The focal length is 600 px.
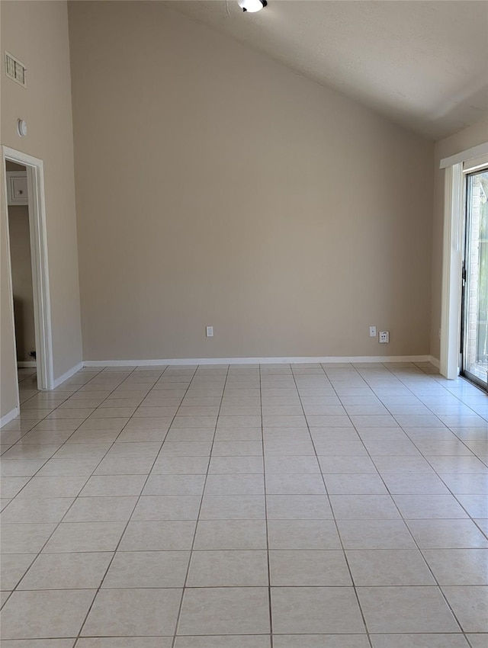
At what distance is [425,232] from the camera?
19.4 feet

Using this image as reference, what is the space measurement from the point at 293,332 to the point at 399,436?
7.69 feet

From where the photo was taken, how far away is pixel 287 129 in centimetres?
580

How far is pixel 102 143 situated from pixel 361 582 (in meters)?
4.86

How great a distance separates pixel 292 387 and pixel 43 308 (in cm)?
222

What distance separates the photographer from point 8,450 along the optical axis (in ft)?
12.2

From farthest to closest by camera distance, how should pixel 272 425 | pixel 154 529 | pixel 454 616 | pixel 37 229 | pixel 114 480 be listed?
1. pixel 37 229
2. pixel 272 425
3. pixel 114 480
4. pixel 154 529
5. pixel 454 616

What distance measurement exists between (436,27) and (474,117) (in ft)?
4.24

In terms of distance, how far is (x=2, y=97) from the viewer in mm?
4195

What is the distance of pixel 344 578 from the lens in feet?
7.41

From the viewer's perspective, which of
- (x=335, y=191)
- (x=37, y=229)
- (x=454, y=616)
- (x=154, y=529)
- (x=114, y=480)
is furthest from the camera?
(x=335, y=191)

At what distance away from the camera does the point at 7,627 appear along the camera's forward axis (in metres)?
2.02

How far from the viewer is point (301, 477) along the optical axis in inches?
127

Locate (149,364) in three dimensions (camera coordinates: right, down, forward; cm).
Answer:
(-97, 41, 613)

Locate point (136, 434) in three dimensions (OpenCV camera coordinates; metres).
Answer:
(-0.72, 0.74, 4.02)

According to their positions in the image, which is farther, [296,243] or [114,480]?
[296,243]

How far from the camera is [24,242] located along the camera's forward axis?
5.98m

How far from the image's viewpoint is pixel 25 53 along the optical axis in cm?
462

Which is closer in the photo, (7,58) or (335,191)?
(7,58)

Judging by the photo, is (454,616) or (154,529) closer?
(454,616)

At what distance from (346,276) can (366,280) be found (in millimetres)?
203

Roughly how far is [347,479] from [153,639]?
1522 millimetres

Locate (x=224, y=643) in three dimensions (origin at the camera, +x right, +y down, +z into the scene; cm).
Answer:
(-6, 102, 191)
